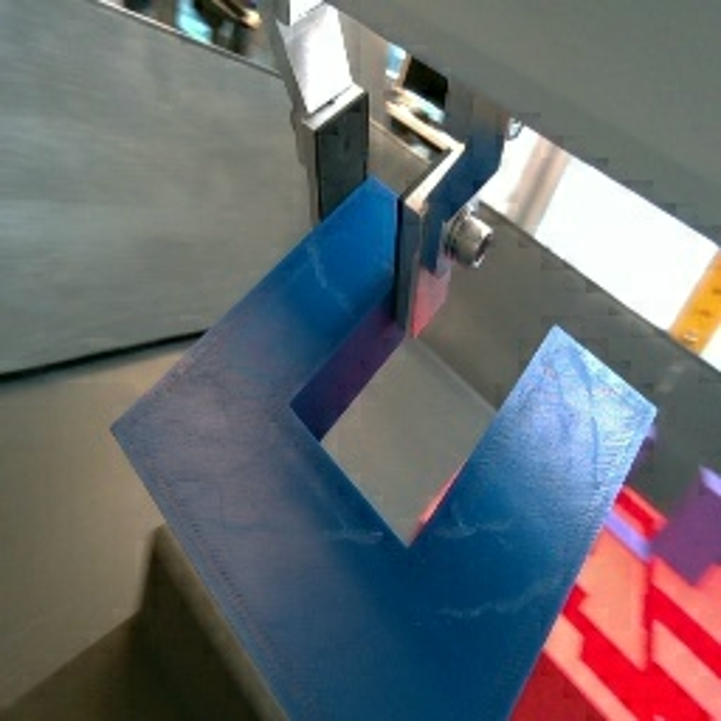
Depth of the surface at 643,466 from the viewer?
45.7 cm

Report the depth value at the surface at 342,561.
13.8 cm

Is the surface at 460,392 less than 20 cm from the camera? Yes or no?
no

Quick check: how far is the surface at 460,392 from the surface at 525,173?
38.3 cm

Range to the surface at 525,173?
73.4 cm

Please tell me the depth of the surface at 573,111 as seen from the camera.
9.2 cm

